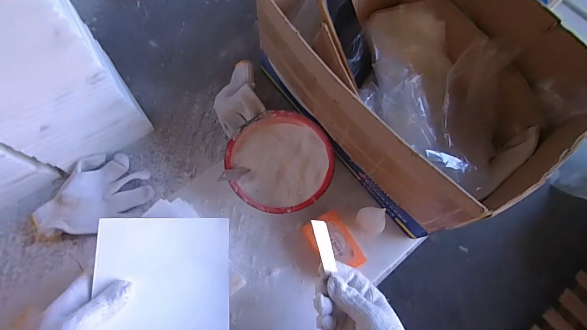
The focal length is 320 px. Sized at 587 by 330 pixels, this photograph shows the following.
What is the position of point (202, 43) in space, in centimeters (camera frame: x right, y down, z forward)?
(-18.3, -24.4, 64.4)

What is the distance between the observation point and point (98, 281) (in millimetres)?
352

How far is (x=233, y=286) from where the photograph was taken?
467 millimetres

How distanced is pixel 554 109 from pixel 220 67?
1.803ft

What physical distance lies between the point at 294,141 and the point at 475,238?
1056mm

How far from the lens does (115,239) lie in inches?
14.52

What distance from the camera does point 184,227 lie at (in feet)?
1.360

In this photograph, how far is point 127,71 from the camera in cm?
61.2

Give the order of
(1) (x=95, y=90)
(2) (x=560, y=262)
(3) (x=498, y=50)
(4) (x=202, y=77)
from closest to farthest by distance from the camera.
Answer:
(1) (x=95, y=90) → (3) (x=498, y=50) → (4) (x=202, y=77) → (2) (x=560, y=262)

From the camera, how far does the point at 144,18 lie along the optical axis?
2.153ft

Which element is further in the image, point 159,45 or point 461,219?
point 159,45

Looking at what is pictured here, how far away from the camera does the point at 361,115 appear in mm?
378

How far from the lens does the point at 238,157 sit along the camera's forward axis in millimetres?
516

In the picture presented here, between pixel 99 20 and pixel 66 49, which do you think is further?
pixel 99 20

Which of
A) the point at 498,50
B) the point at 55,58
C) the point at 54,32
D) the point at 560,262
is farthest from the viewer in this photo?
the point at 560,262

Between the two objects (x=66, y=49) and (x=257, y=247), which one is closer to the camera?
(x=66, y=49)

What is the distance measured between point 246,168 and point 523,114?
42.8cm

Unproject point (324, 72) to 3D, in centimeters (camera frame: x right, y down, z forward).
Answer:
(3.8, -11.2, 39.0)

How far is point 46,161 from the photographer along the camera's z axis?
1.592 ft

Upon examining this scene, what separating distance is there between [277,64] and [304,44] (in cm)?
12.4

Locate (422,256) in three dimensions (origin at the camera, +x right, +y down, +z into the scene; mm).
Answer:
(509, 361, 1265)

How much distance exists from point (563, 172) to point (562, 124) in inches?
48.85

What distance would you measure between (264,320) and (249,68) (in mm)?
419
